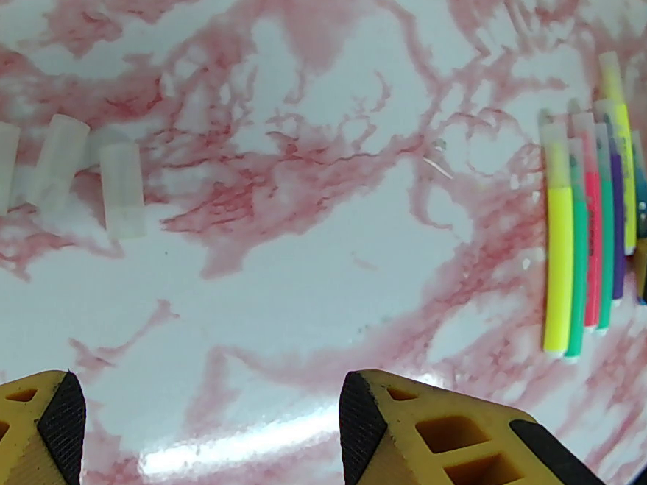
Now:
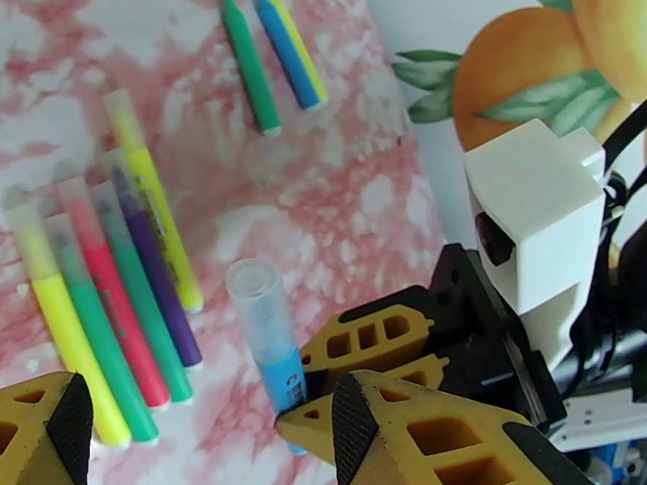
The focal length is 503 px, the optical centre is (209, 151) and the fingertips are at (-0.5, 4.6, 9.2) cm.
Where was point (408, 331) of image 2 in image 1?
out of view
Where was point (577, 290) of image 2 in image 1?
out of view
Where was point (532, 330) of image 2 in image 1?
out of view
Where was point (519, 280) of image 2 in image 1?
out of view
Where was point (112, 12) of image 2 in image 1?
out of view
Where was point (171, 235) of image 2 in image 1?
[631, 182]
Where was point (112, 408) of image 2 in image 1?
[568, 318]
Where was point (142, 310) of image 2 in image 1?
[605, 238]
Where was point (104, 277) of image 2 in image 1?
[592, 200]
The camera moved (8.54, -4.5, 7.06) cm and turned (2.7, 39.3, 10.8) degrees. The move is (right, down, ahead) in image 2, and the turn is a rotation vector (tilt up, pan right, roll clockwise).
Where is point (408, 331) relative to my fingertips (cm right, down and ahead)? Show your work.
In image 1: out of view, so can't triangulate
Estimated depth ≈ 16.9 cm
Right of the camera ≈ 7.6 cm
Down from the camera ≈ 6.8 cm
Offset = (right, down, depth) - fingertips = (7.6, 6.8, 16.9) - (-0.5, 4.6, 9.2) = (8.1, 2.2, 7.7) cm
If I closed now, would that point be between the fingertips? no
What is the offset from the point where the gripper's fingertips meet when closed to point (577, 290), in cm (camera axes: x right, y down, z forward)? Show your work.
In image 1: out of view, so can't triangulate
Estimated depth ≈ 12.1 cm
Right of the camera ≈ 11.9 cm
Down from the camera ≈ 4.5 cm
Offset = (right, down, depth) - fingertips = (11.9, 4.5, 12.1) - (-0.5, 4.6, 9.2) = (12.4, -0.1, 2.9) cm
If I closed now, would that point be between the fingertips? no
